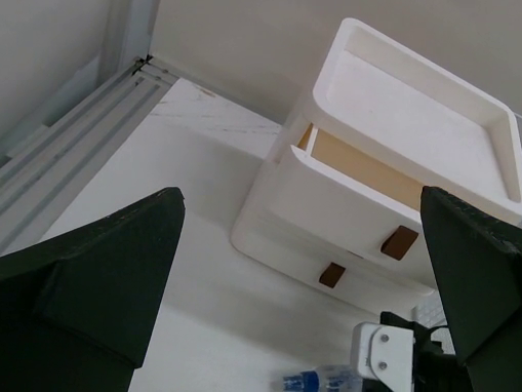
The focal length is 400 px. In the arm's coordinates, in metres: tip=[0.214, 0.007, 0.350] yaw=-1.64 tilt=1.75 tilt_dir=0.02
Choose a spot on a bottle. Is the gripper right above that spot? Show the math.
Bottle: pixel (330, 377)
Where the gripper would land: below the picture
Gap right in the picture ≈ 0.186 m
Gap up in the picture ≈ 0.082 m
Picture right, in the arm's axes = (cos(yaw), sin(yaw)) = (cos(-1.64), sin(-1.64)) = (-0.069, -0.998)
Picture up, in the arm's axes = (-sin(yaw), cos(yaw)) = (0.998, -0.069)
Move = gap right * picture right + gap up * picture up = 0.186 * (-0.069, -0.998) + 0.082 * (0.998, -0.069) = (0.069, -0.191) m
New position = tip + move = (0.214, 0.007) + (0.069, -0.191) = (0.283, -0.184) m
Length of the move = sqrt(0.069^2 + (-0.191)^2) = 0.203 m
Lined up (within 0.02 m)? 0.203 >= 0.02, so no
